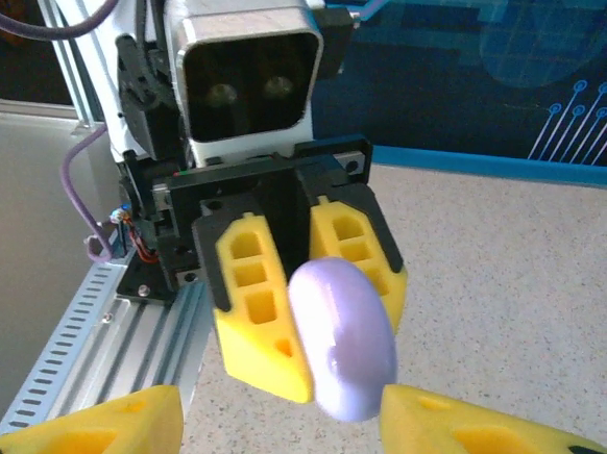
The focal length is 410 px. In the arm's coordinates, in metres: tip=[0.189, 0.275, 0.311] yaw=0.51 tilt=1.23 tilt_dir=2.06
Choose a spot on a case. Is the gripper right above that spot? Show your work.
Case: pixel (343, 339)
Going straight down, the gripper lands: below the picture
Error right in the picture ≈ 0.016 m
Error up in the picture ≈ 0.016 m
Picture right, in the arm's axes = (cos(yaw), sin(yaw)) = (cos(0.51), sin(0.51)) = (0.873, 0.488)
Picture up, in the arm's axes = (-sin(yaw), cos(yaw)) = (-0.488, 0.873)
Move = error right * picture right + error up * picture up = 0.016 * (0.873, 0.488) + 0.016 * (-0.488, 0.873) = (0.006, 0.022) m
Goal = tip + move = (0.189, 0.275) + (0.006, 0.022) = (0.195, 0.297) m
Length of the move = sqrt(0.006^2 + 0.022^2) = 0.023 m
Lined up (within 0.02 m)? 0.023 >= 0.02, so no
